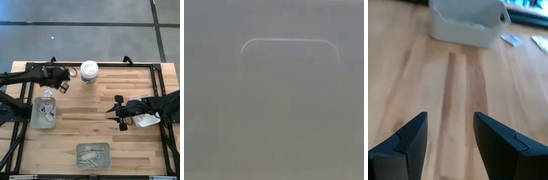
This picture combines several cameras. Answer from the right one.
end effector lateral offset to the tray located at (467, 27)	5.9cm to the right
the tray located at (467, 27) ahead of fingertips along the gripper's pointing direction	31.4cm
